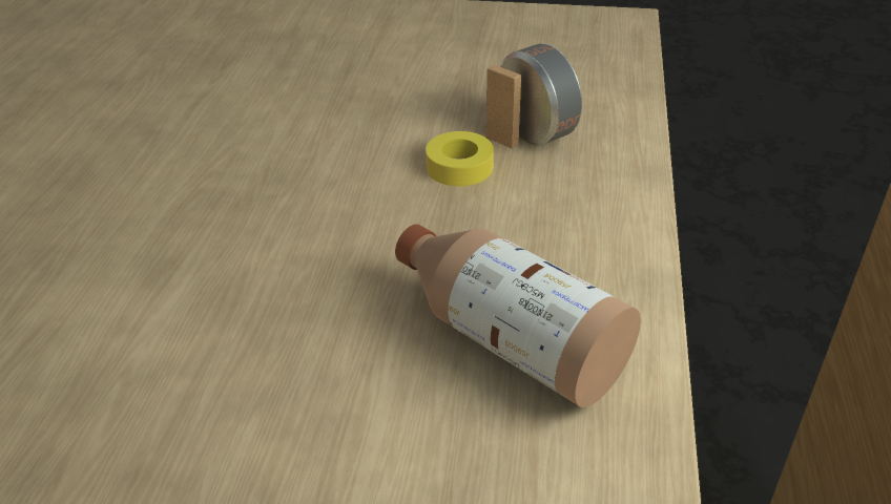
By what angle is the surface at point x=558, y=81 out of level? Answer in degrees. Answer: 48 deg.
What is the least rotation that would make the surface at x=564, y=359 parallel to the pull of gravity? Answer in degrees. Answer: 25 deg.
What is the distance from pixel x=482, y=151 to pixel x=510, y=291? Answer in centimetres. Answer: 23.5cm.
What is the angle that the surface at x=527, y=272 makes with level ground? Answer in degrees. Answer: 3 deg.
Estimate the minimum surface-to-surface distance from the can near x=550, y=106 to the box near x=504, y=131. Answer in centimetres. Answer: 0.5cm.
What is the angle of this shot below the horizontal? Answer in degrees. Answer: 39 deg.
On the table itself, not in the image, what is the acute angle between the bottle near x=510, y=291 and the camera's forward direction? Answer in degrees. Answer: 47 deg.
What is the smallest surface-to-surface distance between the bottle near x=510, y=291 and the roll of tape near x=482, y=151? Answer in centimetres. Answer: 11.3cm.
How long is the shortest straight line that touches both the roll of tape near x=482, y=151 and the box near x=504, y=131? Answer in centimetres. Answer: 2.3cm.
